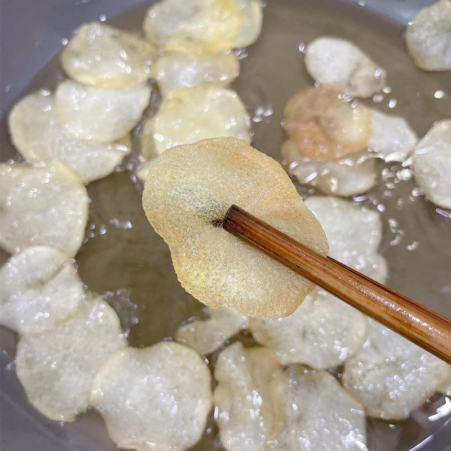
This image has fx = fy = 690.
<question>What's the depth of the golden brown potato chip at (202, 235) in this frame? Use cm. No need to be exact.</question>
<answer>20 centimeters</answer>
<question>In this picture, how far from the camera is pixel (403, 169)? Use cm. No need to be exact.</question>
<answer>25 centimeters</answer>
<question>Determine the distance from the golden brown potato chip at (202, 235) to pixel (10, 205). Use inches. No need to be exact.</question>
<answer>3 inches</answer>
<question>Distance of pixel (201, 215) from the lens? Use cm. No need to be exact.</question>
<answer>20 centimeters</answer>
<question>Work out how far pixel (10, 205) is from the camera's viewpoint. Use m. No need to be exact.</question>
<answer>0.24 meters</answer>
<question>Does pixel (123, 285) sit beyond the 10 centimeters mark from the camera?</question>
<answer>yes</answer>
